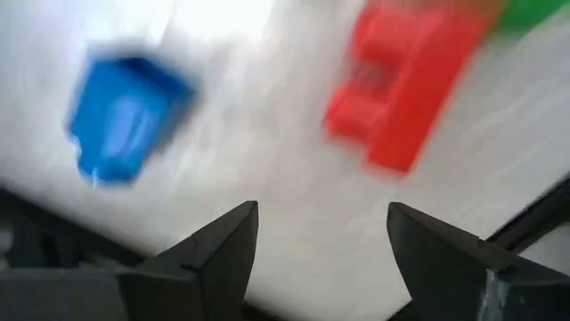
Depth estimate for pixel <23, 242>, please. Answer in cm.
The depth is 16.1 cm.
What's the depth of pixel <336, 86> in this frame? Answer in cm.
Roughly 13.8 cm.
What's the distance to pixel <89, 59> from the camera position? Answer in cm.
Somewhere near 13.4 cm.
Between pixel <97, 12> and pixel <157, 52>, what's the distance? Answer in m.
Somewhere around 0.029 m.
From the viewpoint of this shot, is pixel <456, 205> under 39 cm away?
yep
